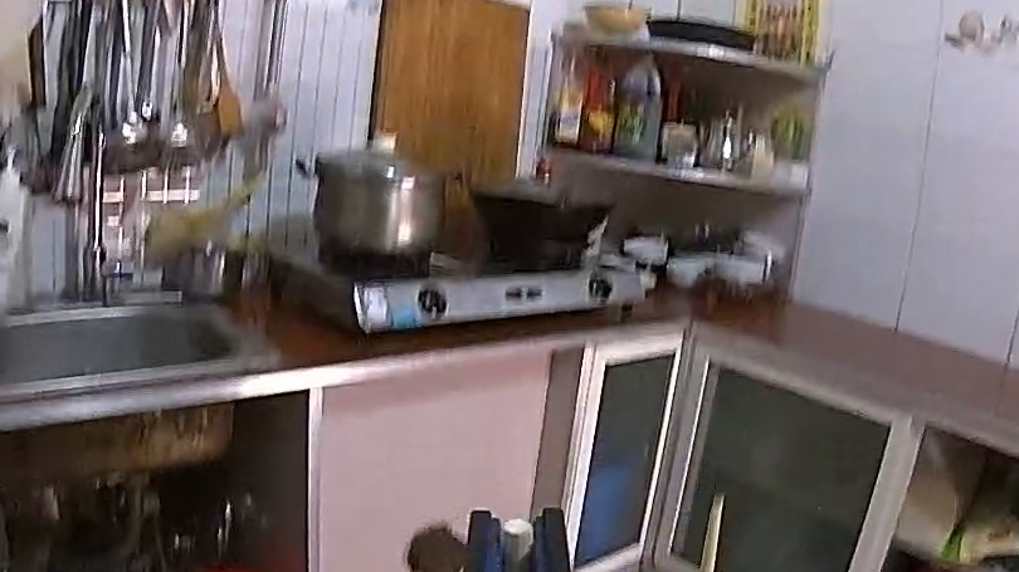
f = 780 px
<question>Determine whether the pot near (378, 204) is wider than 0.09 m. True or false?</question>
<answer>true</answer>
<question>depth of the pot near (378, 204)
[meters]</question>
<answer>roughly 1.32 m</answer>
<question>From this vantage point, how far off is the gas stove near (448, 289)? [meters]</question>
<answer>roughly 1.32 m</answer>
